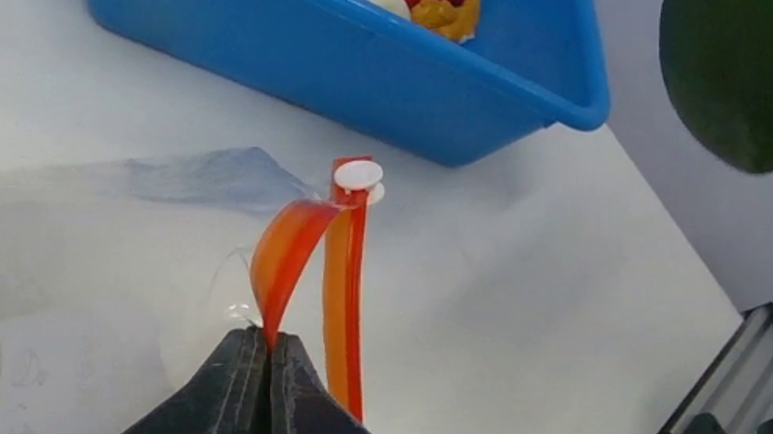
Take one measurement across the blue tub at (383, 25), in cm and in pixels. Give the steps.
Physical span ≈ 37.2 cm
Edges: (102, 25), (597, 25)
Apparent span = 597 - 102 = 495 px
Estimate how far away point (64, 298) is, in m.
0.380
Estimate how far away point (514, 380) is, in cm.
51.1
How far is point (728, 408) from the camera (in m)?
0.615
